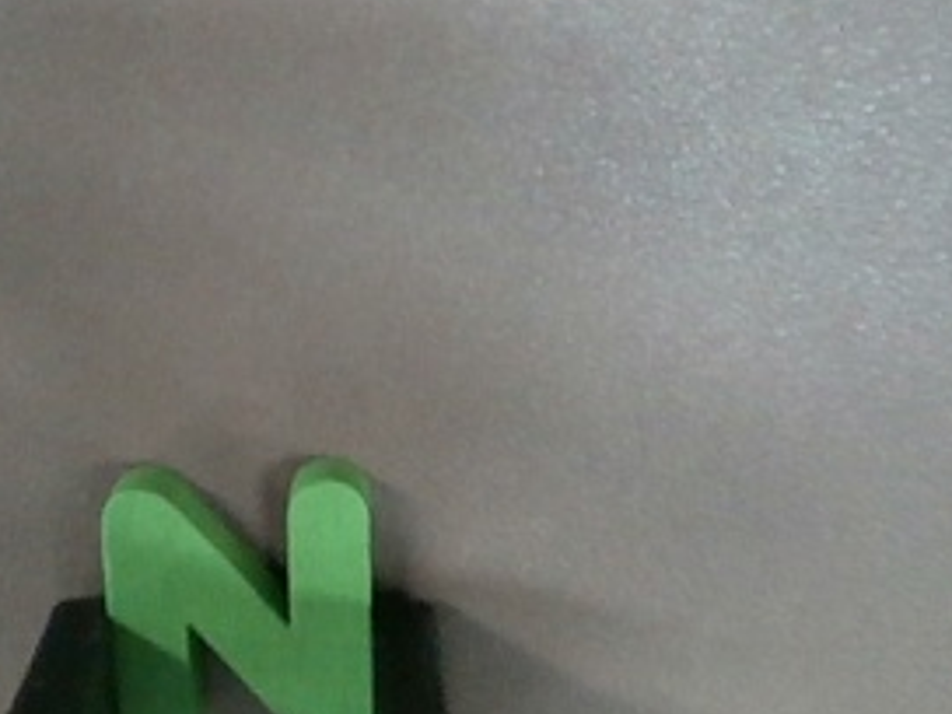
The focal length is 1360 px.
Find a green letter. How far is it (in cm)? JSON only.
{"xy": [190, 586], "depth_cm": 14.5}
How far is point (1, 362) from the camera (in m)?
0.154
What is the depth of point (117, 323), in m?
0.154
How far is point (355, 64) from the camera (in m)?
0.151
